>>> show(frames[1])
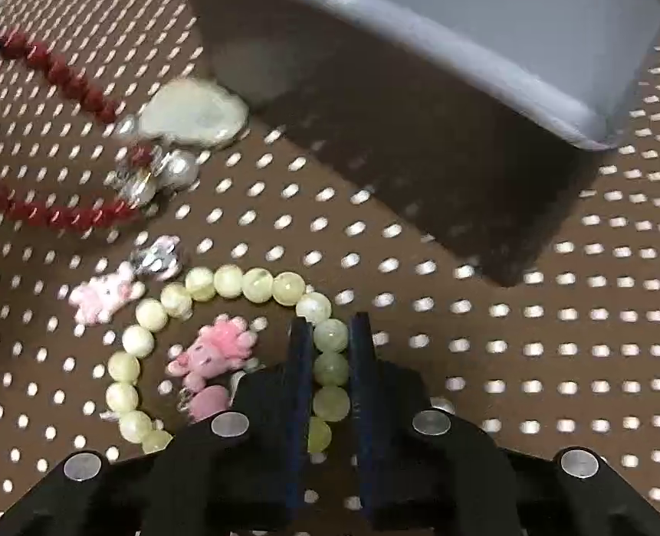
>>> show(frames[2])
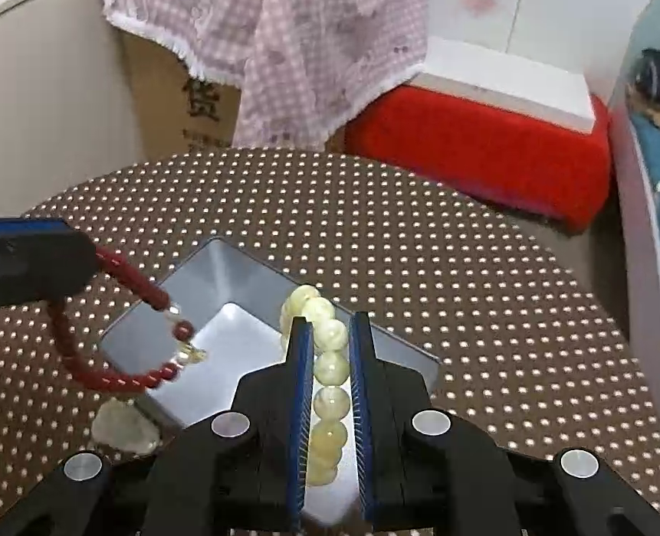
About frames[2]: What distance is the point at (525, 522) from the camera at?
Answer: 0.068 metres
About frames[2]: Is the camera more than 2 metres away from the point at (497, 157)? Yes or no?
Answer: No
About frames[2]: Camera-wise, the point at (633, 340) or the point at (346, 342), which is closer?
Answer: The point at (346, 342)
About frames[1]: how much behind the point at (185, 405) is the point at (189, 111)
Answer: 0.035 metres
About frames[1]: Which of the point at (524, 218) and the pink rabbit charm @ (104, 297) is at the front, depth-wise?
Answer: The point at (524, 218)
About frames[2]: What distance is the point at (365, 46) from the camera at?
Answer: 1.061 metres
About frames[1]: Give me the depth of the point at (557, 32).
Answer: 0.145 metres
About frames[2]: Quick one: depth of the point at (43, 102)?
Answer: 0.803 metres
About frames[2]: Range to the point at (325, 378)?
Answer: 0.124 metres
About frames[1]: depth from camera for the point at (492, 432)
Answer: 0.123 metres
